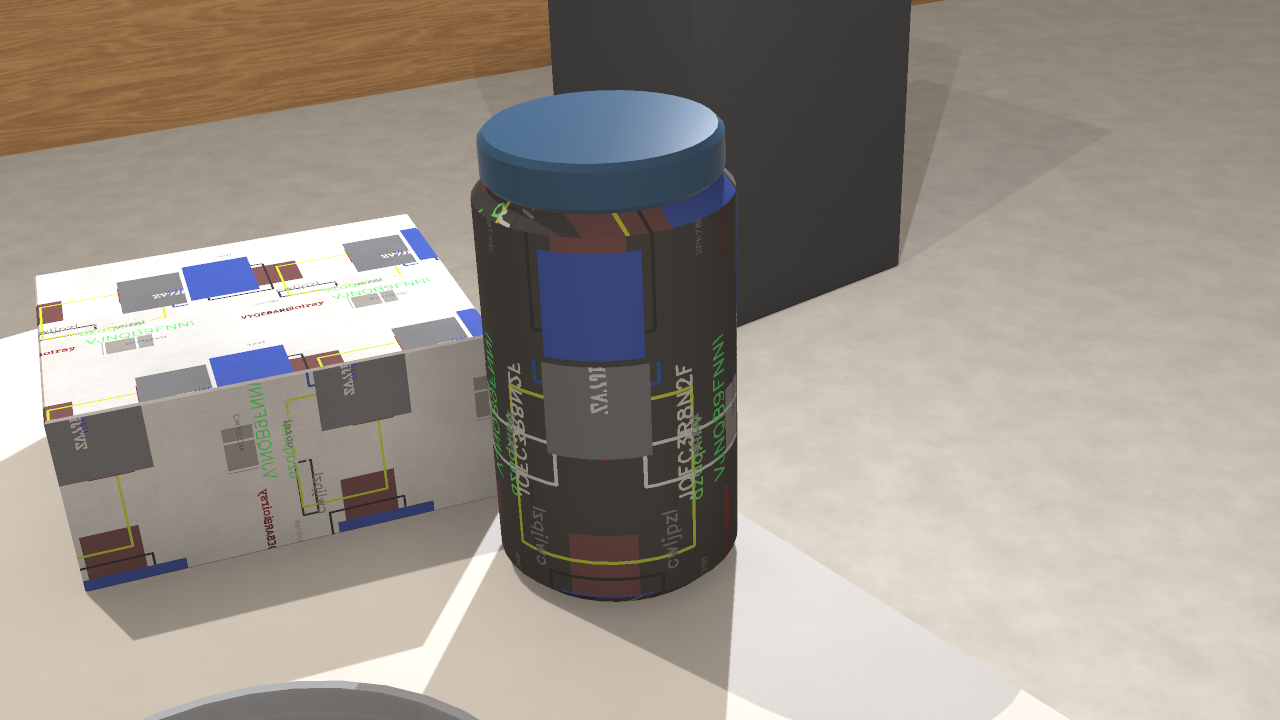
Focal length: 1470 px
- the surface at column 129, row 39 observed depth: 10 feet
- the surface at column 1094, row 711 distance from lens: 5 feet
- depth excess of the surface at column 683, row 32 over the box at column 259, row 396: 5 feet
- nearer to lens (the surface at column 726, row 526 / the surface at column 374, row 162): The surface at column 726, row 526
